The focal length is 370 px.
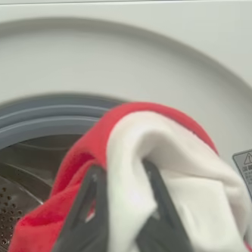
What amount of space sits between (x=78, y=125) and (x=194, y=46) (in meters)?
0.110

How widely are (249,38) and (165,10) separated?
0.070 m

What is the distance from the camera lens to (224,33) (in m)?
0.280

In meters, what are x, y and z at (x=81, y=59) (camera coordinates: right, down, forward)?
(-0.034, -0.051, 0.282)

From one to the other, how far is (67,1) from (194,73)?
114mm

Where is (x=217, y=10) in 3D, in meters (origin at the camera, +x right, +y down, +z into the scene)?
(0.069, -0.087, 0.275)

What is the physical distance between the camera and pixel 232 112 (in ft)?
1.019

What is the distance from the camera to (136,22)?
26.8 centimetres

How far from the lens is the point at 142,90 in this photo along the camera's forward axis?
0.297 metres

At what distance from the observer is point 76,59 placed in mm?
281

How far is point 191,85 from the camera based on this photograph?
30.0 centimetres

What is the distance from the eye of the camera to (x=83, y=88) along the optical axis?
28.8 centimetres

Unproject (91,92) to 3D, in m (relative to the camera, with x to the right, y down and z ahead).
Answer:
(-0.028, -0.026, 0.290)

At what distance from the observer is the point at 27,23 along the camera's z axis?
261mm

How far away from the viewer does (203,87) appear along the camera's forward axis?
0.989ft
